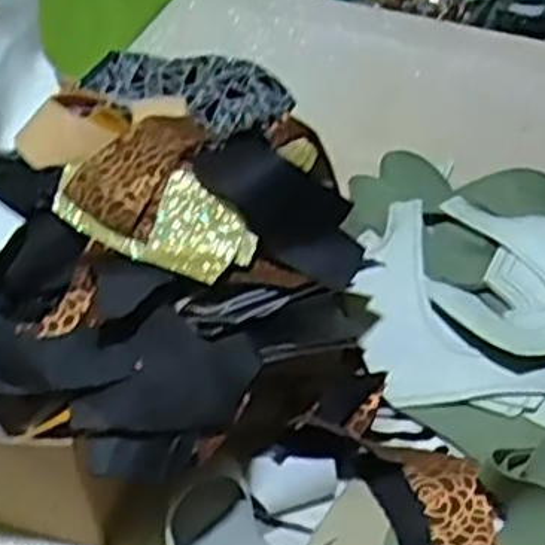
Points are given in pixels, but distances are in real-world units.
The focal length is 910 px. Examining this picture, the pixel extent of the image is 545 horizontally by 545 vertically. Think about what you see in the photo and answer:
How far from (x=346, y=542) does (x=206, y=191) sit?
22.6 cm

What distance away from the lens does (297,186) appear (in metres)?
0.555

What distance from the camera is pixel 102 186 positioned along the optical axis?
55.6cm

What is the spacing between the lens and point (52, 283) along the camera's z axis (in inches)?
22.12

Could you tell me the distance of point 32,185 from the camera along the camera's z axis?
1.921ft

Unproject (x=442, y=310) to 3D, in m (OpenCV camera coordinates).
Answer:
(0.122, 0.027, 0.638)

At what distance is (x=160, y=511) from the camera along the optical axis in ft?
1.894

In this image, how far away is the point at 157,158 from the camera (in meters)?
0.566

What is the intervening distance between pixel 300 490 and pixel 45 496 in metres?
0.158

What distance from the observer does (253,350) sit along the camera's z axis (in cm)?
52.2

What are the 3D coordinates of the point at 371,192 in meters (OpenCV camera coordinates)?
(0.081, -0.064, 0.734)

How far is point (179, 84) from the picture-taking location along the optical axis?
26.12 inches

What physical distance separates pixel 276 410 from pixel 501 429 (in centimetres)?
15.6

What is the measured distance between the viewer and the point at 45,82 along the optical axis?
73.1cm

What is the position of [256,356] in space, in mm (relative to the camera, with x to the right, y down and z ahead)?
(-8, 49, 521)
